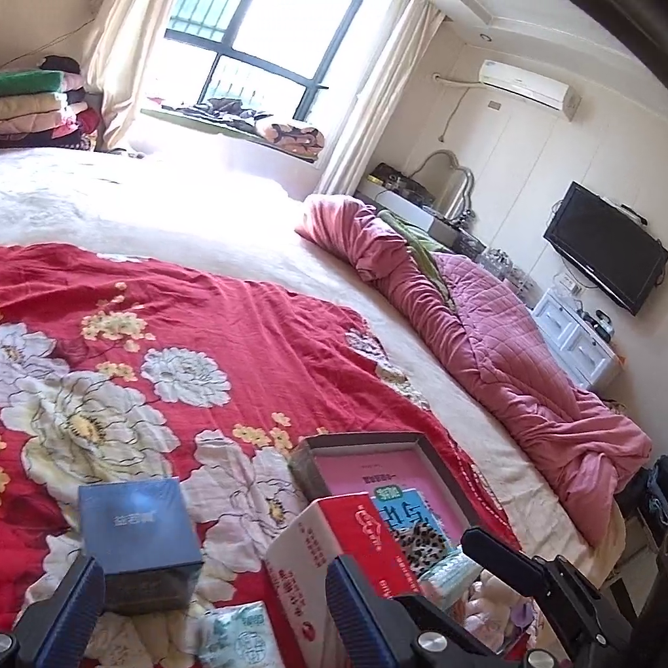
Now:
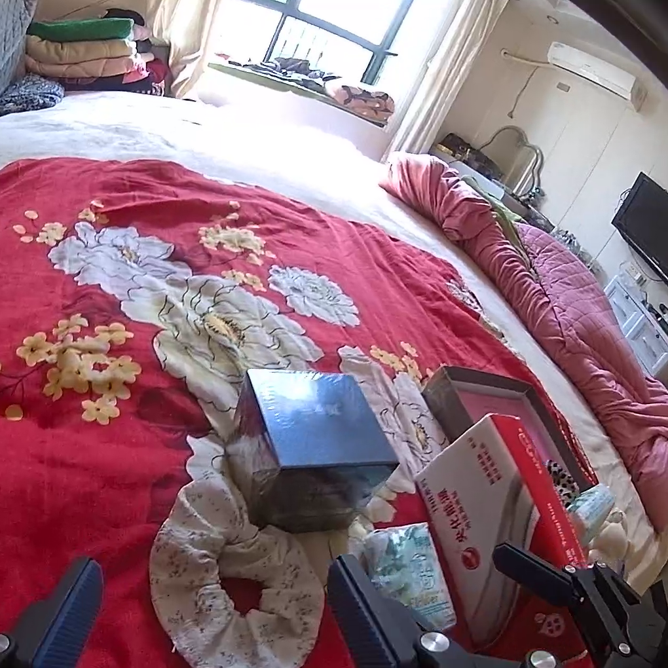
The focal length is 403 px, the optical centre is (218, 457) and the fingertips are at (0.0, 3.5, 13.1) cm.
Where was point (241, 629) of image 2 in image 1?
out of view
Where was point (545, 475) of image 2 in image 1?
[390, 547]
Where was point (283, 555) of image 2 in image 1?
[110, 639]
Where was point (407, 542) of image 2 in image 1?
[234, 622]
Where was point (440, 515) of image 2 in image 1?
[282, 591]
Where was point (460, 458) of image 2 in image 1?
[293, 540]
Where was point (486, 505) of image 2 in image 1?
[315, 586]
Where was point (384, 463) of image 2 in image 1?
[189, 563]
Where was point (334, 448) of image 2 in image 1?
[144, 554]
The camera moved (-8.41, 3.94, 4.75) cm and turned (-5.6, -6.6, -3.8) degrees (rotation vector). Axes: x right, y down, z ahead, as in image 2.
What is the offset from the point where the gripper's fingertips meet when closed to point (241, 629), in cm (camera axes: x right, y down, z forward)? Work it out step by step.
In image 1: out of view, so can't triangulate
Depth by eye ≈ 18.8 cm
Right of the camera ≈ 1.2 cm
Down from the camera ≈ 8.6 cm
Offset = (right, down, depth) - fingertips = (1.2, 8.6, 18.8) - (0.0, 3.5, 13.1) = (1.2, 5.1, 5.7) cm
Between the fingers? no
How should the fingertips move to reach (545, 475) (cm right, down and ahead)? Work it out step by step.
In image 1: (390, 547)
Lens distortion: too large to triangulate
Depth by eye ≈ 22.4 cm
Right of the camera ≈ 24.2 cm
Down from the camera ≈ 1.3 cm
Offset = (right, down, depth) - fingertips = (24.2, 1.3, 22.4) - (0.0, 3.5, 13.1) = (24.2, -2.2, 9.3) cm
Between the fingers? no
